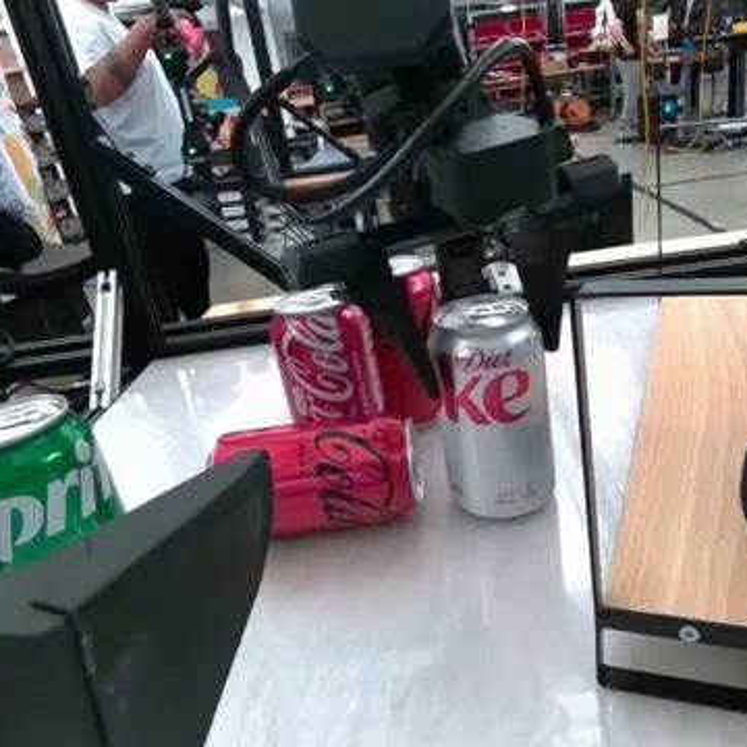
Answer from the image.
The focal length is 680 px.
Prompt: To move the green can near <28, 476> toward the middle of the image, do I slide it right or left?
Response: right

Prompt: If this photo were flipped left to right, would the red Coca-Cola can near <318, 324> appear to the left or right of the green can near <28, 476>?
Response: left

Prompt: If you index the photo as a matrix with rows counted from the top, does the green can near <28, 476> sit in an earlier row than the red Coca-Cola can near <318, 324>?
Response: no

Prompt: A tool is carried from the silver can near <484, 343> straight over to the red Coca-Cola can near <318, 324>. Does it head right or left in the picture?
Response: left

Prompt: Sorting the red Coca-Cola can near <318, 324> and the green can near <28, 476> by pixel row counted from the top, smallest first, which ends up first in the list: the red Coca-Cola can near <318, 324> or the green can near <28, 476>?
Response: the red Coca-Cola can

